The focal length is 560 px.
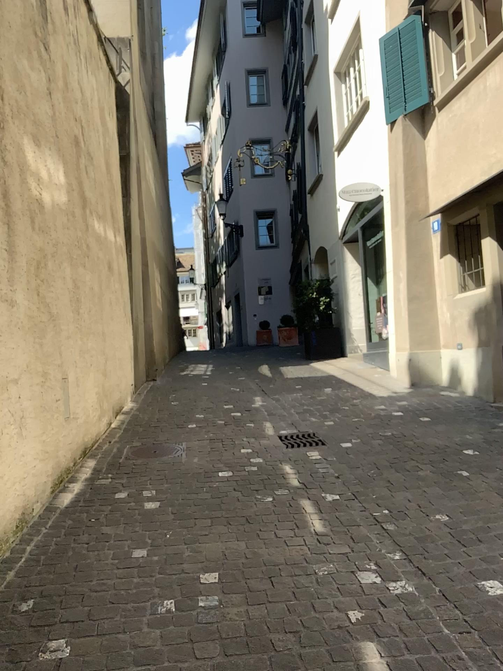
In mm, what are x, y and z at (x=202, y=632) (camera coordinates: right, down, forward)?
(-199, 1169, 2211)

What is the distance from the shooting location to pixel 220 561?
9.13 feet

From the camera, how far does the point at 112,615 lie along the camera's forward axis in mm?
2328

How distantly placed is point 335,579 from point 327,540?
1.37 feet

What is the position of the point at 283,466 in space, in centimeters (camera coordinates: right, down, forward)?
(23, 102, 432)

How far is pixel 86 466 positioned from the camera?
4.28 m

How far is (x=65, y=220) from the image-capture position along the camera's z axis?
4.69m

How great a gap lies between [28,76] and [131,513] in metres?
3.18

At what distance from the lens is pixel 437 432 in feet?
16.3

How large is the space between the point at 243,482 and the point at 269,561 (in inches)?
47.2

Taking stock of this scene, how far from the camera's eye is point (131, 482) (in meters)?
3.96

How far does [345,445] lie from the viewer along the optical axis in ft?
15.7

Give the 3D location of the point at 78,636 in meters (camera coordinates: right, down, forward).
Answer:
(-0.68, 1.18, 2.19)

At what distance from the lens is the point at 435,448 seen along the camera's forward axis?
4.54 m

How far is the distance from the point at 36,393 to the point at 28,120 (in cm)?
192

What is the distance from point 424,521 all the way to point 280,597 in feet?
3.85

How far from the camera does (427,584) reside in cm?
257
